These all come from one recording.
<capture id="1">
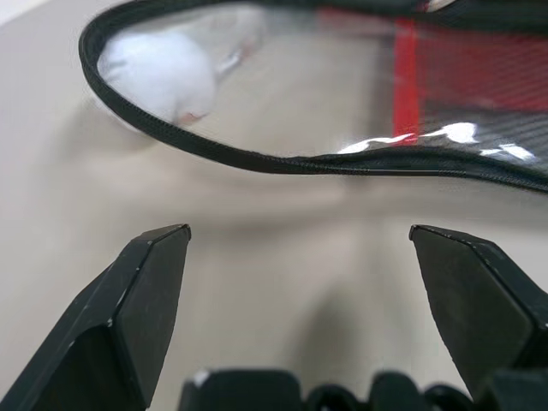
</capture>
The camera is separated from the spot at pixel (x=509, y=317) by 6.2 cm.
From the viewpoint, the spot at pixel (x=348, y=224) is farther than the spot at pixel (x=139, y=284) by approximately 7.7 cm.
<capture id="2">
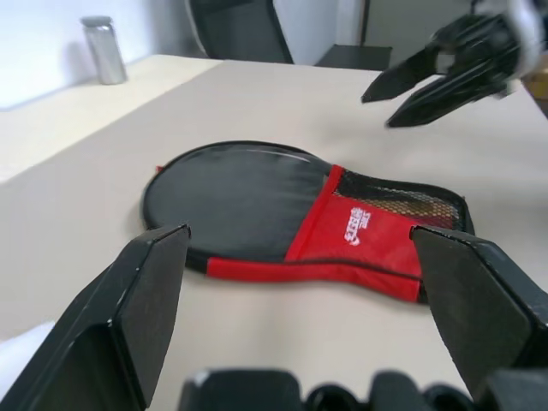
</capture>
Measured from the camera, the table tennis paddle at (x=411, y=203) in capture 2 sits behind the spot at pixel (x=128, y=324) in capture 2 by 23.1 cm.
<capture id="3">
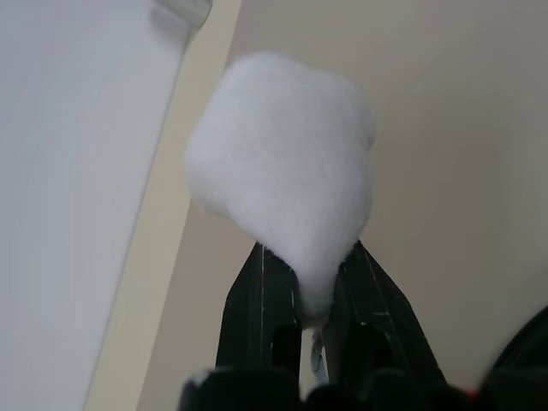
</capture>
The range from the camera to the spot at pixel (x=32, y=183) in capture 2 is 36.9 cm.
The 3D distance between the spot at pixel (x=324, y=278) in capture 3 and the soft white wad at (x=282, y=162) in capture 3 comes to 2.5 cm.
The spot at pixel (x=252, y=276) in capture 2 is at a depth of 24.7 cm.
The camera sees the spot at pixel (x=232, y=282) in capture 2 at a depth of 24.8 cm.
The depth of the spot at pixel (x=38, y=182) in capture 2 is 37.0 cm.
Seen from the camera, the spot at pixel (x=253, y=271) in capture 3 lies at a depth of 6.6 cm.
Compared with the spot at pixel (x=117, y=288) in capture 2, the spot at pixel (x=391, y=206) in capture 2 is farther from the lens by 22.6 cm.
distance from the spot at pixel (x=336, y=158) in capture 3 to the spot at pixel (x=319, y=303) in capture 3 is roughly 2.9 cm
